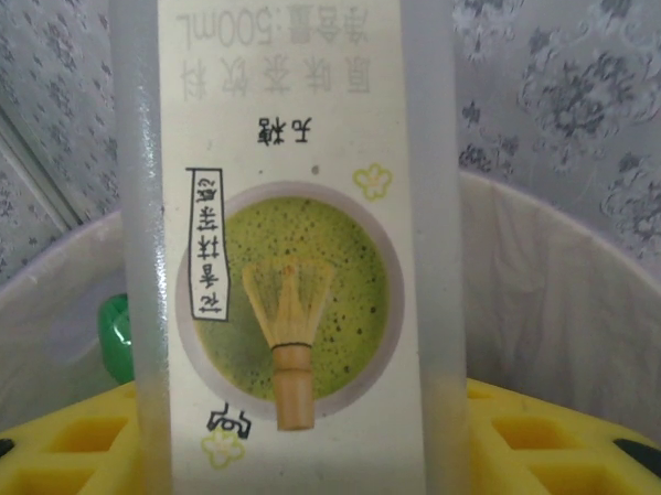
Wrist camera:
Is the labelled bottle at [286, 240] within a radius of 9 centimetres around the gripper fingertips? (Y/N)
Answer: Y.
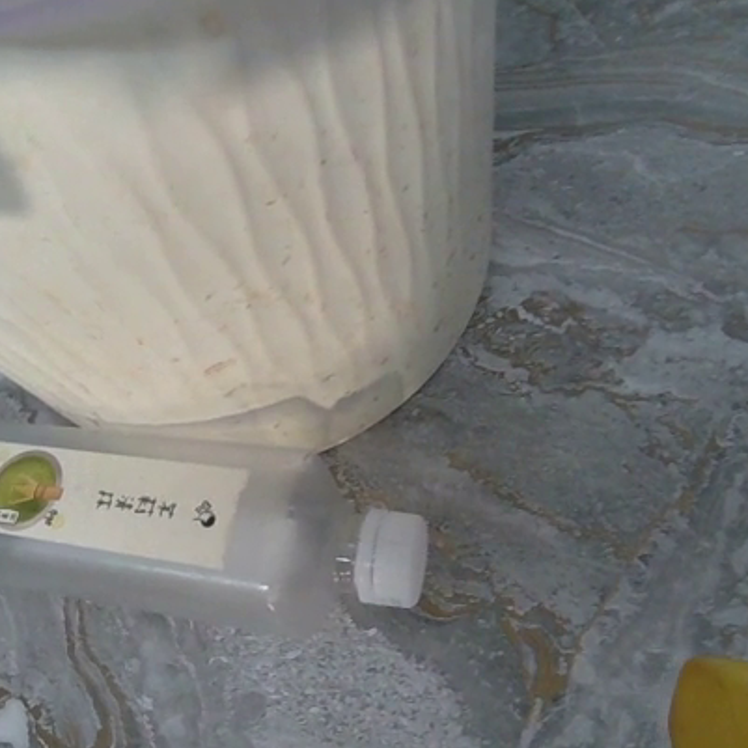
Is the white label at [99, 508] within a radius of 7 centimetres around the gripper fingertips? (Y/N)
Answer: N.
